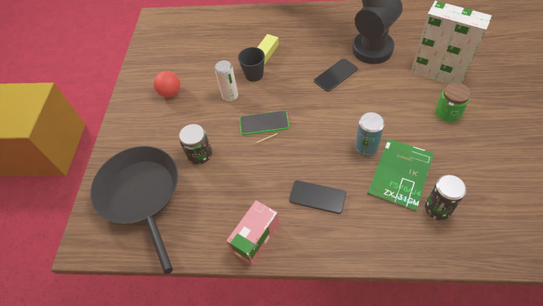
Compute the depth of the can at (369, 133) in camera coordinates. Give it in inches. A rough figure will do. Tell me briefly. 41 inches from the camera.
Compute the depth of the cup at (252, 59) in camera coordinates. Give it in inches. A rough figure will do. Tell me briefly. 52 inches from the camera.
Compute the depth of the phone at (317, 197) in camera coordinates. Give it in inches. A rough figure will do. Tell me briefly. 42 inches from the camera.
